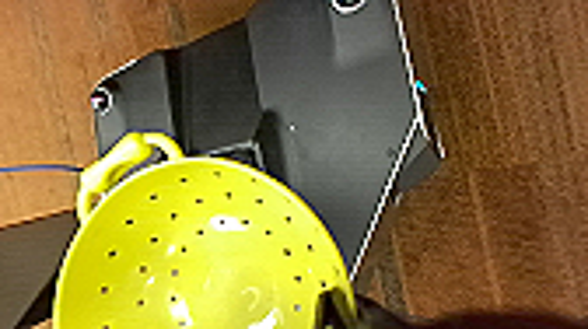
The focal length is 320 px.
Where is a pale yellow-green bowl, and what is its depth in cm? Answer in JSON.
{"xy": [201, 253], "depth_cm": 15.0}
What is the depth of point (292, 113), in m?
0.459
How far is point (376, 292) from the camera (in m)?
0.728
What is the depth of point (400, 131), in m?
0.387
